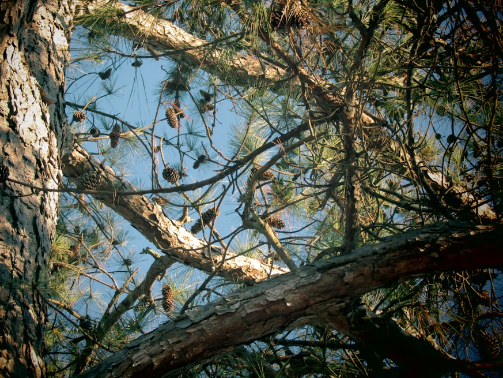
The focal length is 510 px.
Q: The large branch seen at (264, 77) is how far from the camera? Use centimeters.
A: The depth is 195.3 centimeters.
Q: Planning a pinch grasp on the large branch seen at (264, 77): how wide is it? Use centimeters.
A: 16.2 centimeters, roughly.
